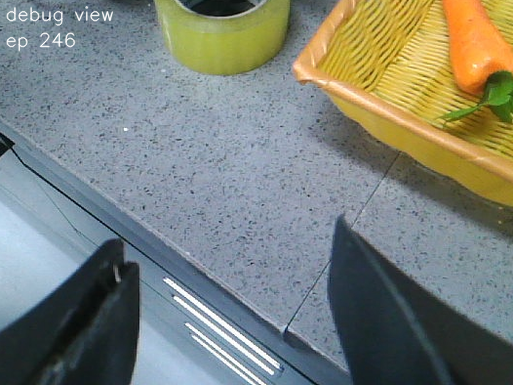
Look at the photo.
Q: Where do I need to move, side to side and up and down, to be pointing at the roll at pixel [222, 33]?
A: Left: 0.4 centimetres; up: 1.9 centimetres.
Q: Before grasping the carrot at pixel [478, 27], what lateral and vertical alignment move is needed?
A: Right: 17.7 centimetres; up: 2.4 centimetres.
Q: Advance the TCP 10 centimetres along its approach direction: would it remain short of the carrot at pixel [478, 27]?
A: Yep.
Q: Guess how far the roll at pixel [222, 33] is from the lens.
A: 35.7 centimetres.
